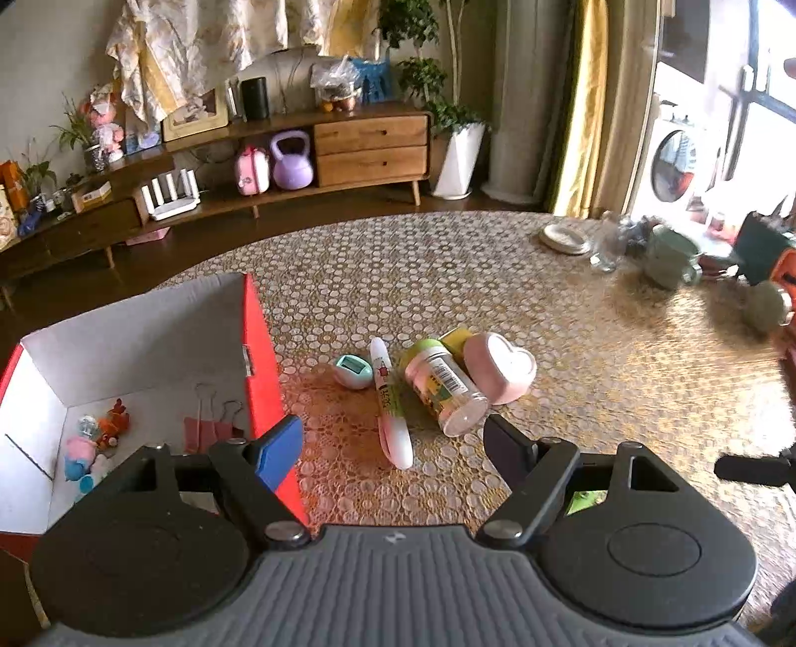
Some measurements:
To drag the pink binder clip toward the middle of the image, which side of it do you hold, right or left?
Options: right | left
right

For someone facing the lens head-on, which arm, left or right, could reach the pink binder clip without crossing their body?
Options: right | left
right

